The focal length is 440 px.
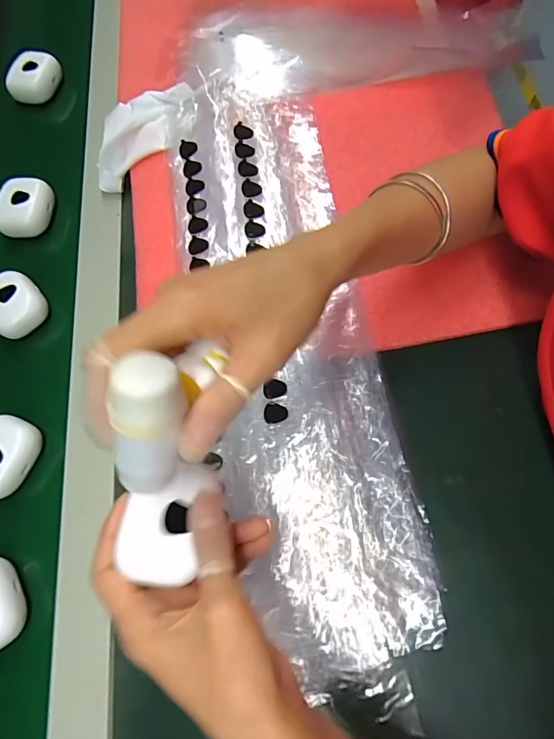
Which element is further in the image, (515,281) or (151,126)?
(151,126)

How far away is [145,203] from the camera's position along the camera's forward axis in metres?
0.41

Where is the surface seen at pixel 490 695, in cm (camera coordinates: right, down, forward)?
(13.2, 20.1, 27.3)

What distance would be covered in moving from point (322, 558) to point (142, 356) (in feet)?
0.67

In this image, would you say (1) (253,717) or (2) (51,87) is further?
(2) (51,87)

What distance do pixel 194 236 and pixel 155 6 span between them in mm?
332

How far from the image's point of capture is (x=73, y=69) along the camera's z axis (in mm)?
1367

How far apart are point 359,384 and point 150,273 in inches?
7.94

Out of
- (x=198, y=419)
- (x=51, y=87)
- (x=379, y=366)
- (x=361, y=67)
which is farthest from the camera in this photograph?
(x=51, y=87)

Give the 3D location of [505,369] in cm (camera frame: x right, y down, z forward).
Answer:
(17.4, 0.0, 32.9)

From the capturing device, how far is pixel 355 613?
0.958 feet

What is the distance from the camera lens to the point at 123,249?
16.29 inches

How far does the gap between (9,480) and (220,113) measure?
347 millimetres

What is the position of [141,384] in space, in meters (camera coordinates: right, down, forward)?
(-0.047, 0.005, 0.158)

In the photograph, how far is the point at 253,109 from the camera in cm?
40.2

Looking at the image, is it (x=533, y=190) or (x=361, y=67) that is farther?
(x=361, y=67)

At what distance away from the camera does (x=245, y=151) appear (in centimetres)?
39.1

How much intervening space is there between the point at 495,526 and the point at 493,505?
1.4 cm

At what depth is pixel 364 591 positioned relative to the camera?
0.30m

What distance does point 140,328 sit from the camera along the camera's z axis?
0.18 meters

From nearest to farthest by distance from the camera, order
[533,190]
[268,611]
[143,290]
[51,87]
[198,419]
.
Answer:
[198,419]
[533,190]
[268,611]
[143,290]
[51,87]

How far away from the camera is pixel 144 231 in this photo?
40.5cm

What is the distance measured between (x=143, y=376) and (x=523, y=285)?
0.32m
